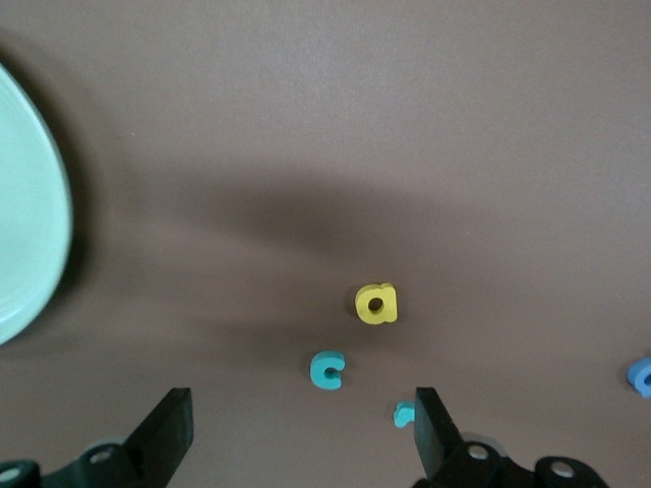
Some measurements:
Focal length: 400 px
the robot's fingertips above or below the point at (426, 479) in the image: above
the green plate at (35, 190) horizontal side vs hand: left
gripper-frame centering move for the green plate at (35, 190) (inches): left by 6.0 and up by 3.5
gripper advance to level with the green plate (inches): 2.4
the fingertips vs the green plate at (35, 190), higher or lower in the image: lower
